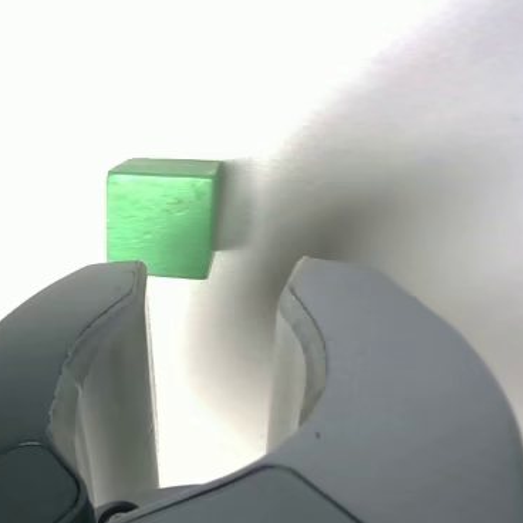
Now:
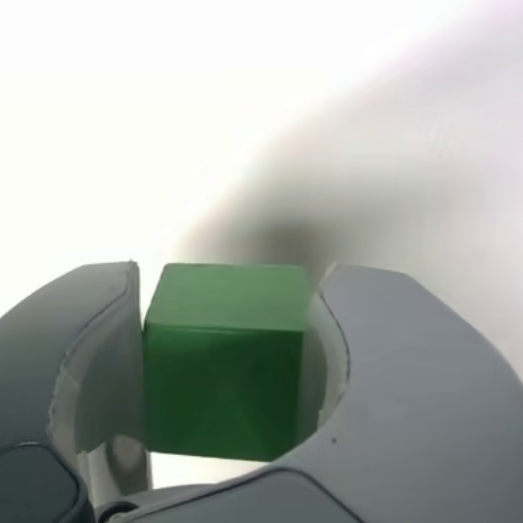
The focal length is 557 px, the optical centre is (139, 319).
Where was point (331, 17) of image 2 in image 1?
[383, 25]
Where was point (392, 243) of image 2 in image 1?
[485, 250]
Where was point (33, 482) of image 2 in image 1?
on the gripper
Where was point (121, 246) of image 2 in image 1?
[190, 292]
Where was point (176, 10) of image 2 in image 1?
[216, 48]
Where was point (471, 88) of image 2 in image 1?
out of view
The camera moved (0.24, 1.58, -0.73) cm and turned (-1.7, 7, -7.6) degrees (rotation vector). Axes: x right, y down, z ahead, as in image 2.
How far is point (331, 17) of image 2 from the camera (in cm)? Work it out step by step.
Same point in image 1: (383, 25)
Lens distortion: small
With the camera's turn undone = (383, 25) rotated by (1.7, -7, 7.6) degrees = (345, 48)
Disparity in y = 48 - 17 = 31 px
Pixels from centre = 48 - 319 = -271 px
Depth = (focal length * move down - pixels from centre * move ahead) / disparity = (557 * 1.58 - (-271) * (-0.73)) / 31 = (880.06 - 197.83) / 31 = 682.23 / 31 = 22.0 cm
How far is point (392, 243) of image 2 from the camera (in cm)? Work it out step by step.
Same point in image 1: (485, 250)
Lens distortion: small
With the camera's turn undone = (485, 250) rotated by (1.7, -7, 7.6) degrees = (404, 277)
Disparity in y = 277 - 243 = 34 px
Pixels from centre = 277 - 319 = -42 px
Depth = (focal length * move down - pixels from centre * move ahead) / disparity = (557 * 1.58 - (-42) * (-0.73)) / 34 = (880.06 - 30.66) / 34 = 849.4 / 34 = 25.0 cm
